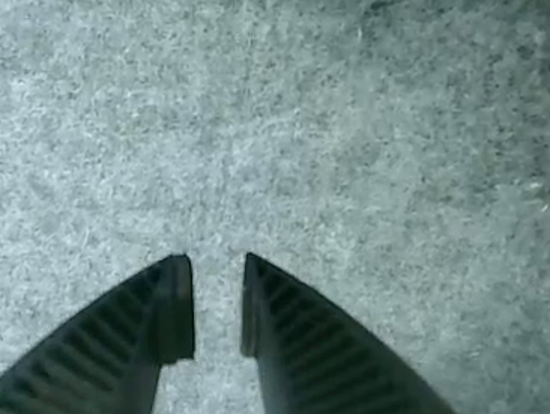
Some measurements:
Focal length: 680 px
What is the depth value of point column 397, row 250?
20.1 centimetres
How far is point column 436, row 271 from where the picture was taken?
20.4 centimetres
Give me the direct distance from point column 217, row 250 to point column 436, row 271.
6.4 centimetres
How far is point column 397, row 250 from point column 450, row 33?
6.2 centimetres
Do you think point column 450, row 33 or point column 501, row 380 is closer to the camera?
Point column 450, row 33
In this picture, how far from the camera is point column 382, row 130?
19.0 centimetres
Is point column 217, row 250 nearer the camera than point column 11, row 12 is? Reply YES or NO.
NO
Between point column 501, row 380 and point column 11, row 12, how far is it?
17.5 centimetres
